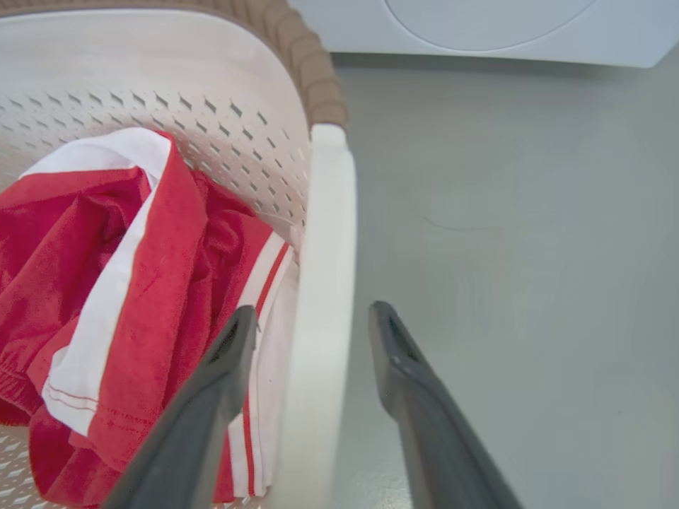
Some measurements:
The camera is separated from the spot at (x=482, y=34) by 195 mm.
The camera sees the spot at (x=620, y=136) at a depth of 215 mm.
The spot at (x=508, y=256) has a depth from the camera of 215 mm.
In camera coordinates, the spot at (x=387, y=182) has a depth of 230 mm.
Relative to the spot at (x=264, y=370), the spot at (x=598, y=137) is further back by 42 mm.
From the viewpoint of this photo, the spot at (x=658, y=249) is 204 mm away.
